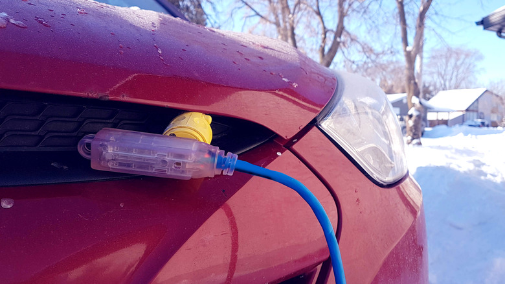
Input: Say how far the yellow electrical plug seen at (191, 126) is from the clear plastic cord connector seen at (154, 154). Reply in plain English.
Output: It comes to 1.7 inches.
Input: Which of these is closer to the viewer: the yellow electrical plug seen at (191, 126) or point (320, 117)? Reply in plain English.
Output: Pretty sure it's the yellow electrical plug seen at (191, 126).
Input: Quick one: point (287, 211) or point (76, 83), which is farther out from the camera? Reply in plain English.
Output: Point (287, 211), it's more distant.
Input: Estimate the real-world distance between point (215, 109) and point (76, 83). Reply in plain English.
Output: Just about 4.8 inches.
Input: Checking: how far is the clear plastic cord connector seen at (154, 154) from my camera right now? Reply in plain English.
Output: It's roughly 13.9 inches from the lens.
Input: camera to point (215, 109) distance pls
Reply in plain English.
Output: Somewhere near 15.5 inches.
